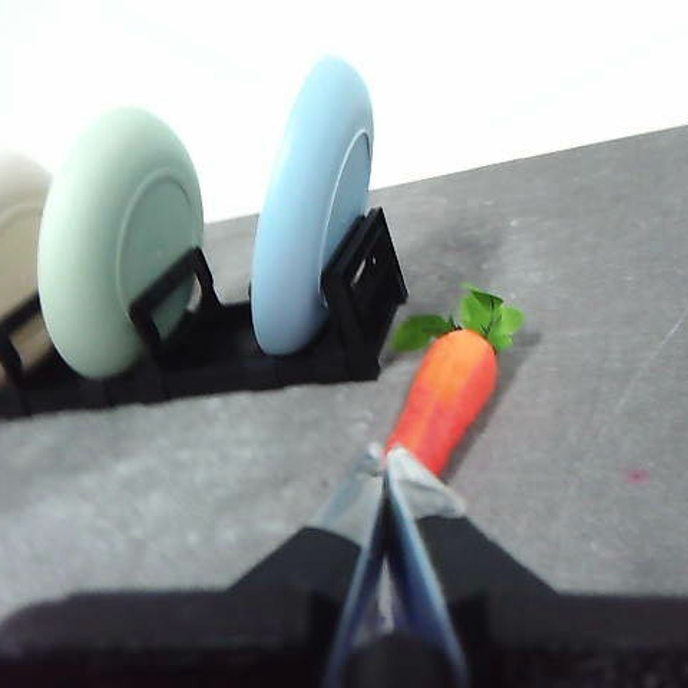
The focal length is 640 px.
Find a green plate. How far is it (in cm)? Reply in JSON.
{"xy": [111, 237], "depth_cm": 40.6}
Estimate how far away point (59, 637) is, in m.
0.053
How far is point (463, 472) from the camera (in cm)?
33.3
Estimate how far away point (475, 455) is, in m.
0.343
